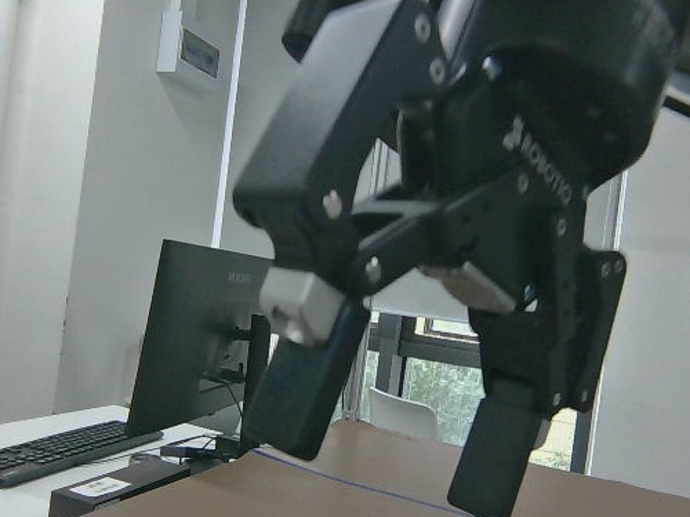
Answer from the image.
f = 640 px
Find the distance between the surface at x=305, y=252 and the camera.
6.8 inches

Find the distance between the surface at x=594, y=40 and the camera.
9.0 inches

Find the distance between the surface at x=333, y=481 and the camera.
42.7 inches

Find the distance between the surface at x=353, y=0 and the camera.
8.7 inches

Find the distance between the surface at x=341, y=502 and the camera.
39.0 inches

Find the distance between the surface at x=554, y=120 and the camera.
8.9 inches

Find the depth of the surface at x=547, y=288.
9.7 inches

